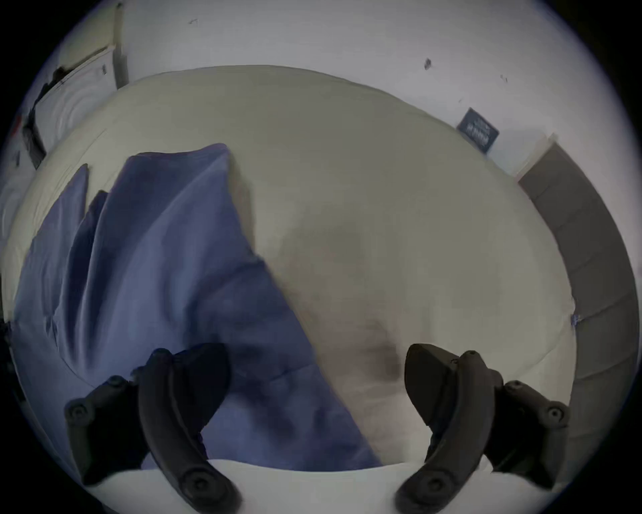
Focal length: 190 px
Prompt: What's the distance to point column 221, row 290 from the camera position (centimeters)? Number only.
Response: 8.8

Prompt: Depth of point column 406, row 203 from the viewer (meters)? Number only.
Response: 0.134

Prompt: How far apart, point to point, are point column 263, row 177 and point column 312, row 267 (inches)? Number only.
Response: 2.9

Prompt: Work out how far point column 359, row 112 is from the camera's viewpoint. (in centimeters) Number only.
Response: 18.7

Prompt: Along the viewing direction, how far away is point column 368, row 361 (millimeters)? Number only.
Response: 92

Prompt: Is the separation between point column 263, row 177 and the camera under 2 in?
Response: no

